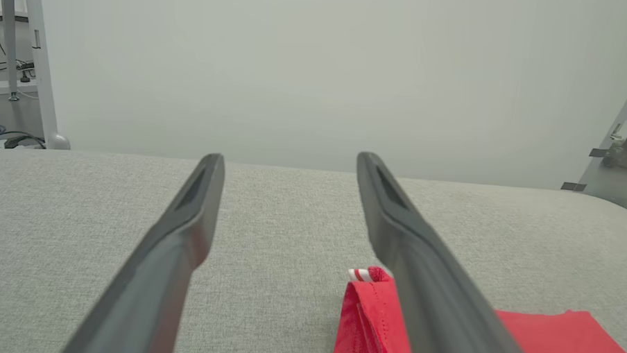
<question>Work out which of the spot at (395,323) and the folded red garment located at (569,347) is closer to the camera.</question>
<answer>The spot at (395,323).</answer>
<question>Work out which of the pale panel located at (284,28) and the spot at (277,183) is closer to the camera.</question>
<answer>The spot at (277,183).</answer>
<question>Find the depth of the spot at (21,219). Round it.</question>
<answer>12 in.</answer>
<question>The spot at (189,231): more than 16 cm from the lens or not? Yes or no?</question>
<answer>No.</answer>
